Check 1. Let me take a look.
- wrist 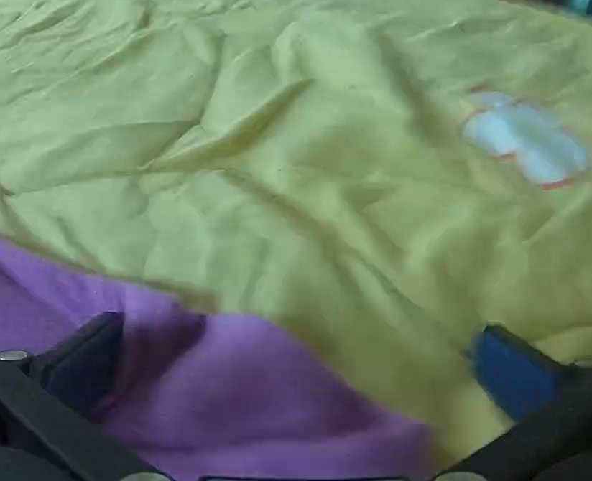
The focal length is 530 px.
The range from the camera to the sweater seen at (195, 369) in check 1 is 0.13 metres.
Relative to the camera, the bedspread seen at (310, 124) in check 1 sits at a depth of 0.21 metres.
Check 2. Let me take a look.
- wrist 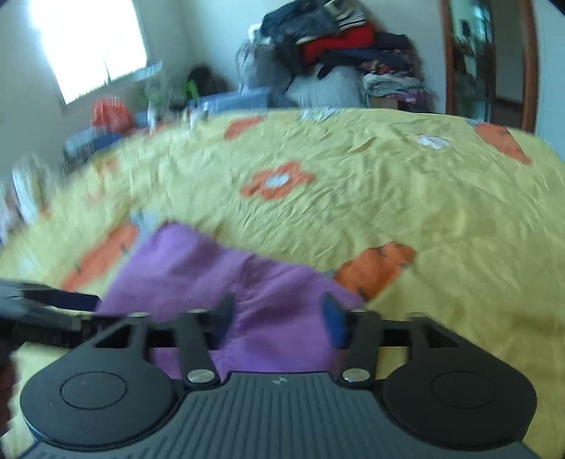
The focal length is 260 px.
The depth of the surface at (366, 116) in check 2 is 0.50 metres.
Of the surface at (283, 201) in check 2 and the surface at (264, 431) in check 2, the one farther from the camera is the surface at (283, 201) in check 2.
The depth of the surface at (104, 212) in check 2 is 0.42 metres.
